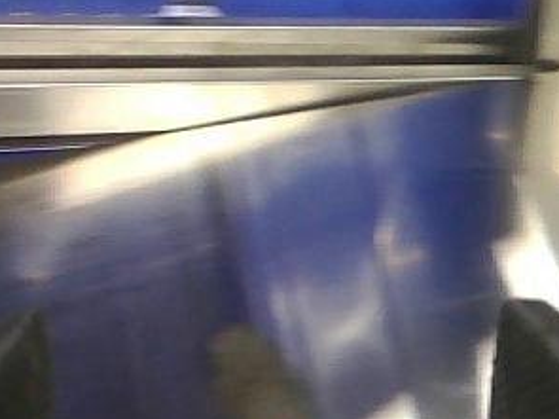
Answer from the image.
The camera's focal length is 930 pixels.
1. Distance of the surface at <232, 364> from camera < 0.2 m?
No
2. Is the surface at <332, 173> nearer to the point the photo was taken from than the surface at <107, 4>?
Yes
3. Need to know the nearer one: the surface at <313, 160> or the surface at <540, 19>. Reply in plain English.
When the surface at <313, 160> and the surface at <540, 19> are compared by distance to the camera, the closer is the surface at <313, 160>.
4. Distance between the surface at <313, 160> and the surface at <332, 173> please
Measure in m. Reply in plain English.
Measured in 3D, the distance from the surface at <313, 160> to the surface at <332, 173> is 0.022 m.
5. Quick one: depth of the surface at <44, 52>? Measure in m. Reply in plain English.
Seen from the camera, the surface at <44, 52> lies at a depth of 0.682 m.
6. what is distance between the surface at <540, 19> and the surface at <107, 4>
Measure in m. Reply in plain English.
The surface at <107, 4> lies at a distance from the surface at <540, 19> of about 0.365 m.
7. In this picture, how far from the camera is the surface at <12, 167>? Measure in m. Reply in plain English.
The surface at <12, 167> sits 0.634 m from the camera.
